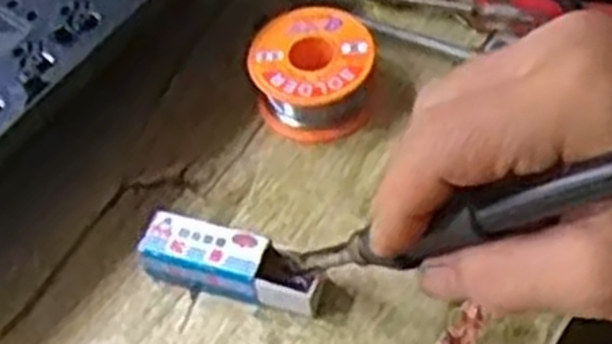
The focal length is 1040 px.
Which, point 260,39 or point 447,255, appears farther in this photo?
point 260,39

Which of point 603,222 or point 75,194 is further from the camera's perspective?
point 75,194

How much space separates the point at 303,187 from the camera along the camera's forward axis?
0.45 m

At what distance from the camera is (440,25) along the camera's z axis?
1.604 ft

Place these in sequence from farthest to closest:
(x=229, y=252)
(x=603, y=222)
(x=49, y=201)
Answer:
(x=49, y=201) → (x=229, y=252) → (x=603, y=222)

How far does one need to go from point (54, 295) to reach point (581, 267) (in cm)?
23.2

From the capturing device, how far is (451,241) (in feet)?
1.04

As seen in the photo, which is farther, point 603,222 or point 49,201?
point 49,201

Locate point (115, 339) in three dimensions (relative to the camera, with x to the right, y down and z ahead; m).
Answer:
(-0.075, 0.066, 0.416)

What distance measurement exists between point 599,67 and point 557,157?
0.03 meters

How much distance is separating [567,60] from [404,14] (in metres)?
0.22

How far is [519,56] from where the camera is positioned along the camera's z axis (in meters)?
0.30

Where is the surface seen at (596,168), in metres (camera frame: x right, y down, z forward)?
(0.074, -0.001, 0.265)

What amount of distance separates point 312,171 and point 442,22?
10.1 cm

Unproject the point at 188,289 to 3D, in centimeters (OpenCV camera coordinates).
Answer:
(-4.7, 4.7, 42.2)

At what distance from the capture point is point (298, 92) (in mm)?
441

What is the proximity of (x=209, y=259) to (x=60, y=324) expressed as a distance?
0.07m

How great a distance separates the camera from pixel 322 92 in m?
0.44

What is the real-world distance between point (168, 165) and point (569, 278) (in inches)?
8.63

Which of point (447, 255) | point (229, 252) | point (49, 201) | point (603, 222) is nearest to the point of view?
point (603, 222)

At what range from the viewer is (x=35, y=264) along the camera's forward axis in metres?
0.44

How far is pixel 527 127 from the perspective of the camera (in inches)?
11.05

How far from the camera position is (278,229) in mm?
434
